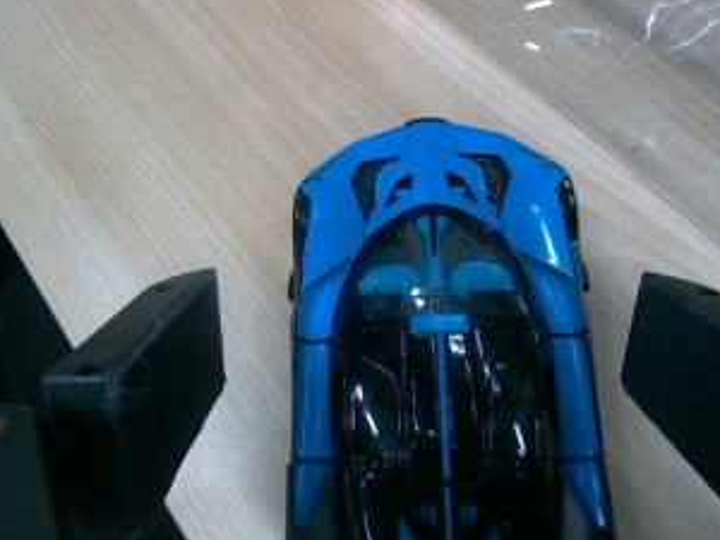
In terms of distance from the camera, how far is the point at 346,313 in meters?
0.113

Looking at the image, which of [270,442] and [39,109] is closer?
[270,442]

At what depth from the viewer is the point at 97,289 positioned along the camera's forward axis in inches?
5.96

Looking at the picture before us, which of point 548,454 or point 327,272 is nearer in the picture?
point 548,454

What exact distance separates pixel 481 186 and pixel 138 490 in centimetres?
9.4

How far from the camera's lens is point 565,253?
114 millimetres

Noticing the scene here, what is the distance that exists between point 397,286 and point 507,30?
10.6 centimetres

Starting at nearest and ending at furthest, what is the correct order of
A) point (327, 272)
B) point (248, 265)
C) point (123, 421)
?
point (123, 421)
point (327, 272)
point (248, 265)

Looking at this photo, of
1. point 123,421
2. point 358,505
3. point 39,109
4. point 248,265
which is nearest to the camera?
point 123,421

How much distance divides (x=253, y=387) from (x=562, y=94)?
0.124 metres

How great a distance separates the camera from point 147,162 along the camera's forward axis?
16.6 centimetres

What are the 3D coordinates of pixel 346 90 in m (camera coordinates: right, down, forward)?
(-0.004, -0.058, 0.167)

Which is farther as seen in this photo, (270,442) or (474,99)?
(474,99)

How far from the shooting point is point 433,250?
0.117 m

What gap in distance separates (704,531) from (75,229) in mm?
183

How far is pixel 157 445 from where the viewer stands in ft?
0.242

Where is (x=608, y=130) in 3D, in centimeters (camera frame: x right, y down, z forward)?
(7.3, -4.1, 15.1)

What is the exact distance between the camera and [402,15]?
0.578 ft

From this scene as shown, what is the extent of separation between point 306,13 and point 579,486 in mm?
166

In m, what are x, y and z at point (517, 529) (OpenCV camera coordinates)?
(0.028, 0.046, 0.090)

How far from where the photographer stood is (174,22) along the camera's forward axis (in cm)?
18.7

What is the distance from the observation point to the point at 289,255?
14.8 cm

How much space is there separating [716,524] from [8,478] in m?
0.133
